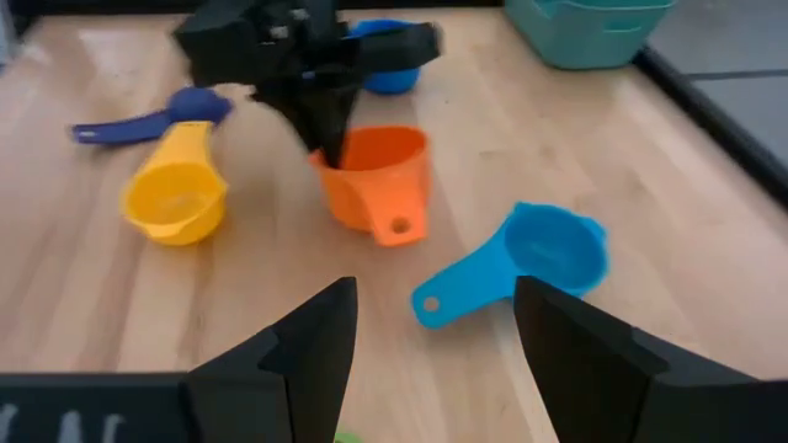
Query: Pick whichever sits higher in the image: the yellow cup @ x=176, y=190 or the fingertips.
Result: In the image, the yellow cup @ x=176, y=190 appears higher than the fingertips.
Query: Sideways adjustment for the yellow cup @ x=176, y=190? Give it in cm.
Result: Roughly 17.9 centimetres to the left for the yellow cup @ x=176, y=190.
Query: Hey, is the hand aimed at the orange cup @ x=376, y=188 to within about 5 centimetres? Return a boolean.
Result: true
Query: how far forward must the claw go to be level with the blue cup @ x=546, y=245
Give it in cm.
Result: It's 17.6 centimetres.
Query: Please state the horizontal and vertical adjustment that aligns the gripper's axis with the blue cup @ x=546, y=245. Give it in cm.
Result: The sideways and vertical offset from the gripper's axis to the blue cup @ x=546, y=245 is 10.1 centimetres to the right and 6.3 centimetres down.
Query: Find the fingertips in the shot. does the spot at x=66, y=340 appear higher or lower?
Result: In the shot, the spot at x=66, y=340 appears lower than the fingertips.
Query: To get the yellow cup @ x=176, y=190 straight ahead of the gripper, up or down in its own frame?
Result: For pointing at the yellow cup @ x=176, y=190, the required vertical shift in gripper coordinates is down.
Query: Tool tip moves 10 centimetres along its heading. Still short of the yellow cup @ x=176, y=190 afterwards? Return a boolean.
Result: true
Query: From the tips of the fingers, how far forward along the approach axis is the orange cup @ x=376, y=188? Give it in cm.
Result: Around 15.1 centimetres forward.
